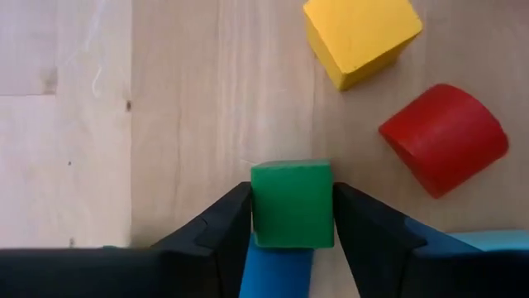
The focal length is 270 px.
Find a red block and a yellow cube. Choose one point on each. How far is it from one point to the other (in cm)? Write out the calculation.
Red block: at (445, 136), depth ≈ 9.5 cm
Yellow cube: at (360, 30), depth ≈ 8.9 cm
Offset across the image ≈ 4.8 cm
Depth offset = 9.5 − 8.9 = 0.6 cm
Total distance = √(offset across the image² + depth offset²) = √(4.8² + 0.6²) = 4.8 cm
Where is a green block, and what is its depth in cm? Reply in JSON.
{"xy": [291, 182], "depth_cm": 9.4}
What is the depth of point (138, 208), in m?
0.139
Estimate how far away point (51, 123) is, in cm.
14.7
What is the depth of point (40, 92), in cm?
14.8
